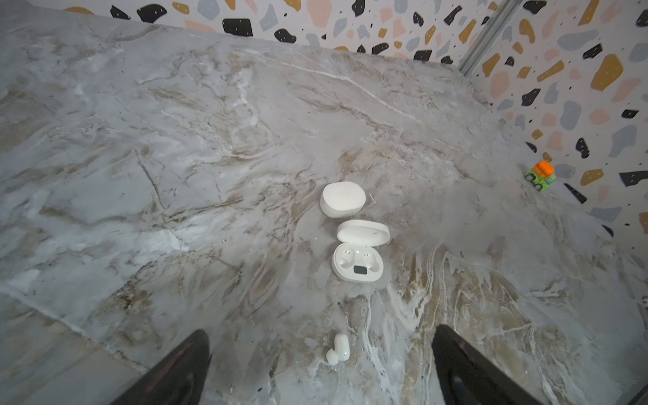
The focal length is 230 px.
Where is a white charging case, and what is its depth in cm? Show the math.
Pixel: (356, 260)
Opposite edges: (355, 281), (366, 220)
Apparent span = √((366 − 355)² + (281 − 220)²) = 62 px
True span ≈ 6.3 cm
Depth = focal length × true span ÷ apparent span = 230 × 6.3 ÷ 62 = 23.4 cm
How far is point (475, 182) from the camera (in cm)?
41.7
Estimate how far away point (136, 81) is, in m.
0.33
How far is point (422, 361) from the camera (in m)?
0.24
